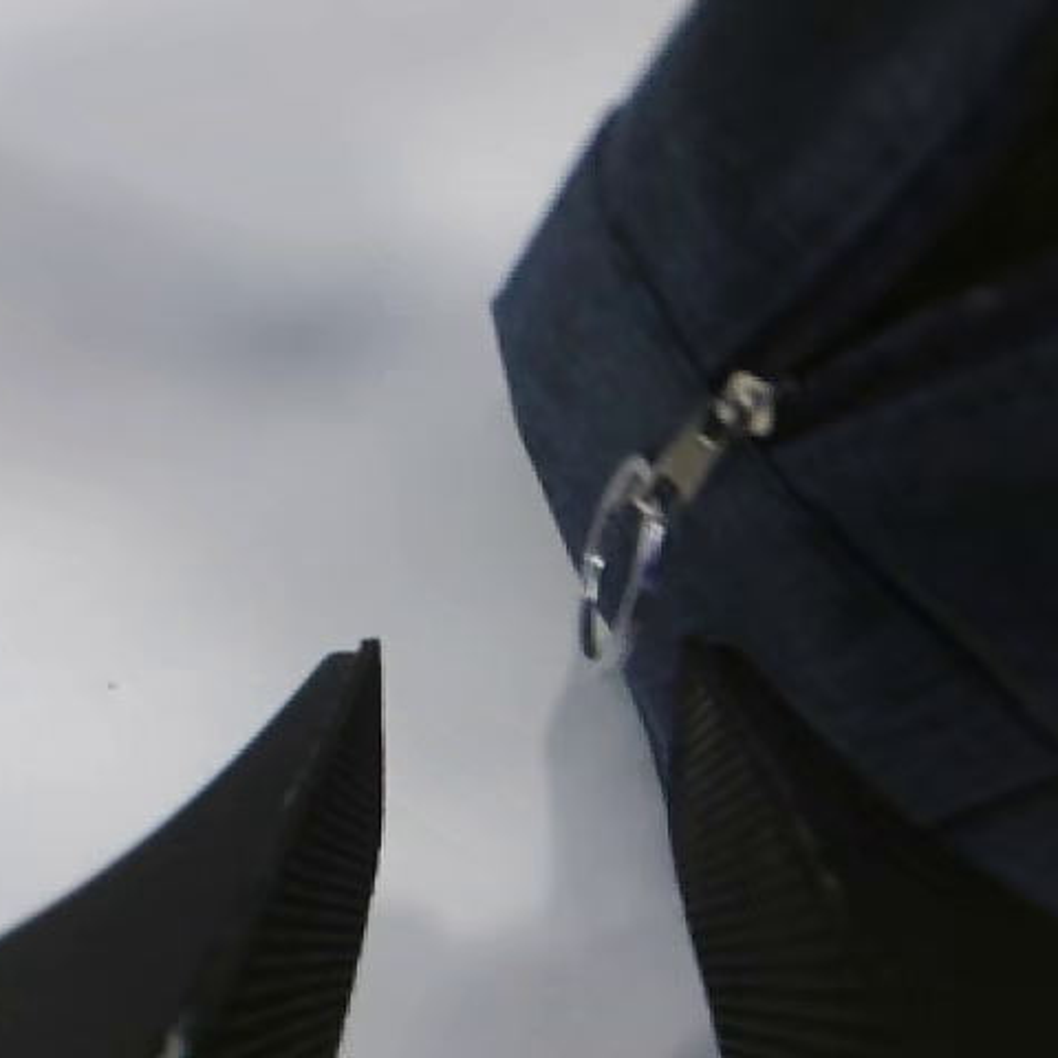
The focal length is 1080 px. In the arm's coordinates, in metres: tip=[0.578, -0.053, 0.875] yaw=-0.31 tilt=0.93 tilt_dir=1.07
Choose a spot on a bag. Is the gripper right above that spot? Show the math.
Bag: pixel (867, 331)
Going straight down, the gripper lands at: (401, 848)
Offset right in the picture ≈ 0.029 m
Offset up in the picture ≈ 0.032 m
Picture right, in the arm's axes = (cos(yaw), sin(yaw)) = (cos(-0.31), sin(-0.31)) = (0.952, -0.305)
Picture up, in the arm's axes = (-sin(yaw), cos(yaw)) = (0.305, 0.952)
Move = offset right * picture right + offset up * picture up = 0.029 * (0.952, -0.305) + 0.032 * (0.305, 0.952) = (0.037, 0.022) m
Goal = tip + move = (0.578, -0.053) + (0.037, 0.022) = (0.615, -0.031) m
Distance to move = sqrt(0.037^2 + 0.022^2) = 0.043 m
Lined up (within 0.02 m)? 0.043 >= 0.02, so no
